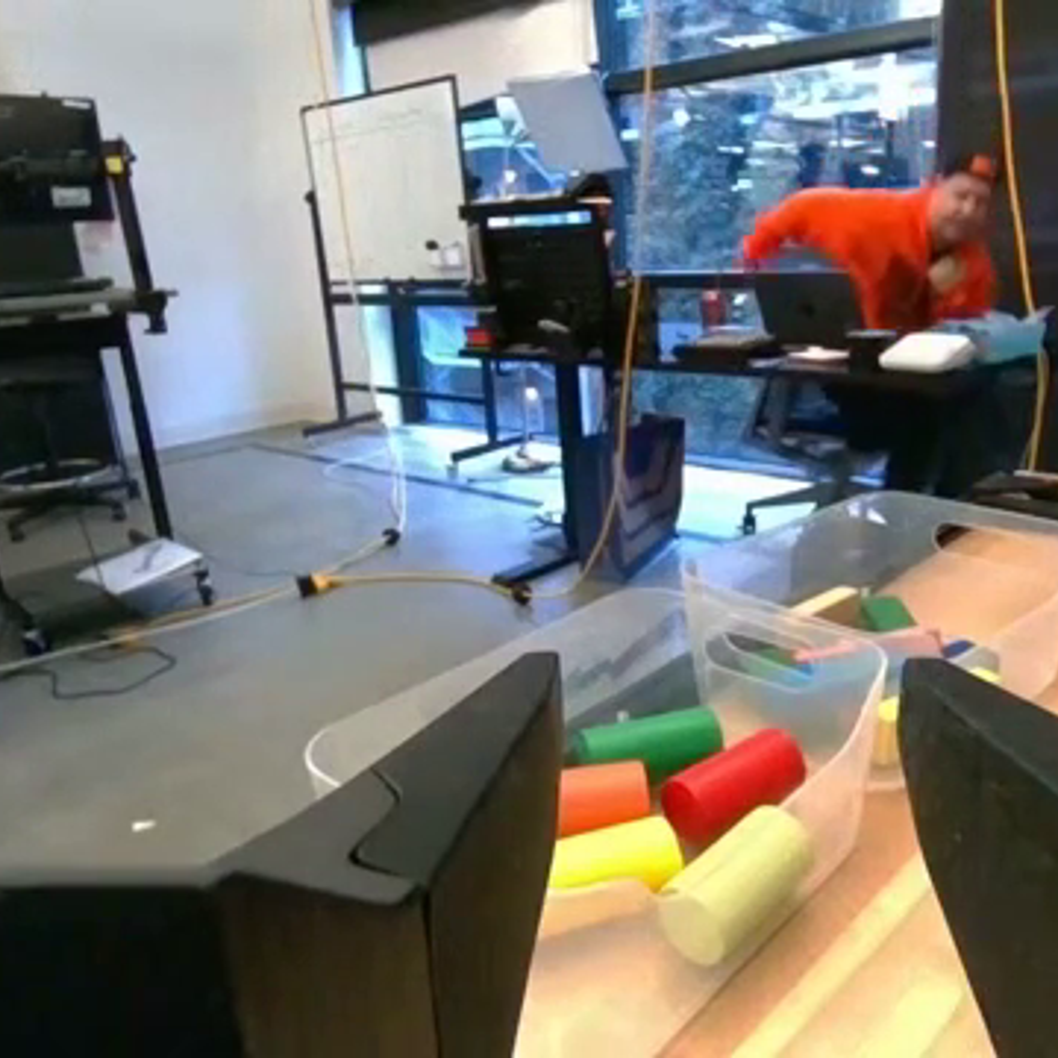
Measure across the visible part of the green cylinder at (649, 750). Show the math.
True span ≈ 6.1 cm
Opposite edges: (583, 763), (721, 736)
Span in the image = √((721 − 583)² + (763 − 736)²) = 141 px
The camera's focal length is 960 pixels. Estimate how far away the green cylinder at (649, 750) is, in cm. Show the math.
Distance from the camera = focal length × true span / span in the image = 960 × 6.1 / 141 = 41.5 cm
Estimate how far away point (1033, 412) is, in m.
2.343
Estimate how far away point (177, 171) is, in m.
4.280
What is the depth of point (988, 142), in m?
2.871
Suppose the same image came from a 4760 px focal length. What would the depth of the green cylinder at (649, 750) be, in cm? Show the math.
Distance from the camera = focal length × true span / span in the image = 4760 × 6.1 / 141 = 205.9 cm
